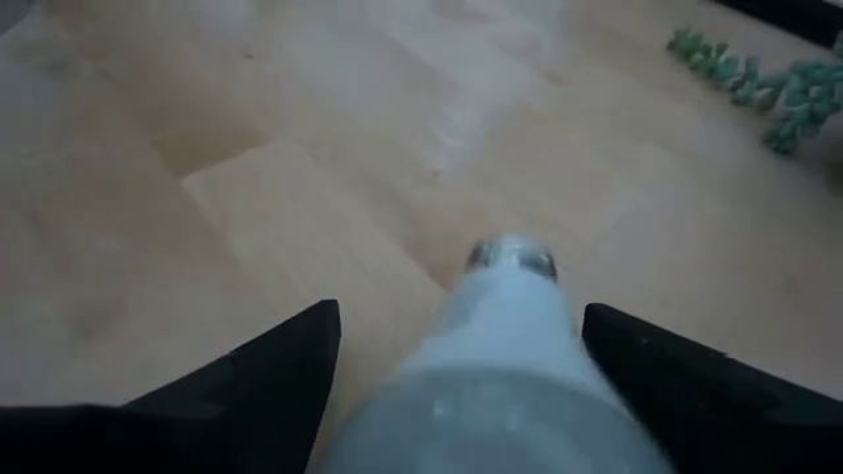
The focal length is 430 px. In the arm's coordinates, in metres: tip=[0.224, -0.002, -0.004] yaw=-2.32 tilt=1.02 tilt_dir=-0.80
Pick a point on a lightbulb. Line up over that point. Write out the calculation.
Lightbulb: pixel (507, 356)
Going straight down, the gripper lands at: (457, 333)
Gap right in the image ~ 0.002 m
Gap up in the image ~ -0.023 m
Image right, in the arm's axes = (cos(yaw), sin(yaw)) = (cos(-2.32), sin(-2.32)) = (-0.681, -0.732)
Image up, in the arm's axes = (-sin(yaw), cos(yaw)) = (0.732, -0.681)
Move = gap right * image right + gap up * image up = 0.002 * (-0.681, -0.732) + (-0.023) * (0.732, -0.681) = (-0.018, 0.014) m
Target = tip + move = (0.224, -0.002) + (-0.018, 0.014) = (0.206, 0.012) m
Length of the move = sqrt((-0.018)**2 + 0.014**2) = 0.023 m
Lined up before moving (within 0.02 m)? 0.023 >= 0.02, so no
